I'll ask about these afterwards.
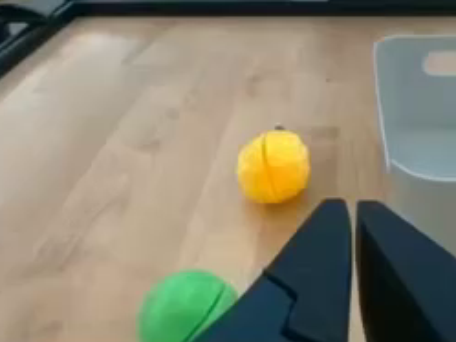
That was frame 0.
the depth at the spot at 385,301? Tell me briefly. Close to 83mm.
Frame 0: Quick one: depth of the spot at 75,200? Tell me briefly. Maybe 434mm.
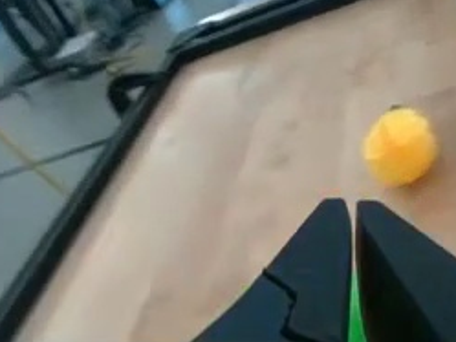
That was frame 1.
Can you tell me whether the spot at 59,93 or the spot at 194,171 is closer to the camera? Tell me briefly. That would be the spot at 194,171.
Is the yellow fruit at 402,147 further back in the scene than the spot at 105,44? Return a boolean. false
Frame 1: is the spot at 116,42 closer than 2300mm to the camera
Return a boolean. false
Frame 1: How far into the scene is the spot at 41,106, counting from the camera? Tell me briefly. Its depth is about 4298mm.
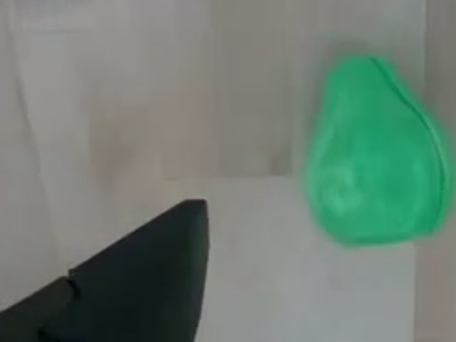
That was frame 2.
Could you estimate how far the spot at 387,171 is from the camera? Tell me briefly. I'd say 168mm.
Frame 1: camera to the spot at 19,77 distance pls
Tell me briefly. Close to 4949mm.
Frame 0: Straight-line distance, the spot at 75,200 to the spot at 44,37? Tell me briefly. That's roughly 347mm.
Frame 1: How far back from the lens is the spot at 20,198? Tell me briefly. The spot at 20,198 sits about 3085mm away.
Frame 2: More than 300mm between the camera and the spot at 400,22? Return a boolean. false
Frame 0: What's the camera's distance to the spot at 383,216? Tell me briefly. The spot at 383,216 sits about 96mm away.
